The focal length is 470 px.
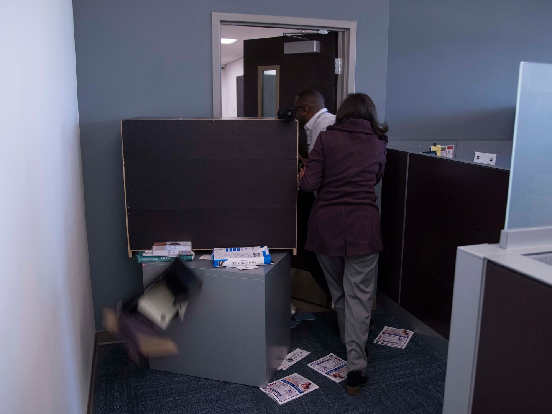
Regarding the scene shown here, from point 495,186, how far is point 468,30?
2.37m

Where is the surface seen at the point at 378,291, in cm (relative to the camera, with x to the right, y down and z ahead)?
(72, 60, 335)

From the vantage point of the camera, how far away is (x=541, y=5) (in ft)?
13.7

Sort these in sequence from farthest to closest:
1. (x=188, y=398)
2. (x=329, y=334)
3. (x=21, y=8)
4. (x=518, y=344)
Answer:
(x=329, y=334) > (x=188, y=398) > (x=21, y=8) > (x=518, y=344)

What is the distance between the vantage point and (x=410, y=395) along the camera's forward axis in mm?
2273

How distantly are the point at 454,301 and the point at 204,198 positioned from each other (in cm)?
149

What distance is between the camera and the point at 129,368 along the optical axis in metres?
2.55

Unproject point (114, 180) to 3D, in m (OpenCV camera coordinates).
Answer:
(-0.90, -0.15, 2.66)

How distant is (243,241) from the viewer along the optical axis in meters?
2.44

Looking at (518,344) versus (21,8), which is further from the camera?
(21,8)

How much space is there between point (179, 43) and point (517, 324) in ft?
7.48

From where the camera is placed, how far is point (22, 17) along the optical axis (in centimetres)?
128

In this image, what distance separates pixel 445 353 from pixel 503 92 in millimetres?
2671

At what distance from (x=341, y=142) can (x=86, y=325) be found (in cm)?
153

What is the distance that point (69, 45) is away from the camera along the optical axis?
7.55 ft

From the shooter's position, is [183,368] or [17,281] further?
[183,368]

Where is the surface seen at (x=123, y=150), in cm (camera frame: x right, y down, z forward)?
(-74, -27, 232)

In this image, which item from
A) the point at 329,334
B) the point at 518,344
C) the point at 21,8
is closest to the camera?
the point at 518,344

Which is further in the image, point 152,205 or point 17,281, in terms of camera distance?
point 152,205

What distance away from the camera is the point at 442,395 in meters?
2.26

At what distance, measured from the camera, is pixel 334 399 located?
226 cm

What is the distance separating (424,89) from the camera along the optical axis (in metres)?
3.99

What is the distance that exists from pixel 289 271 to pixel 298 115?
3.02ft
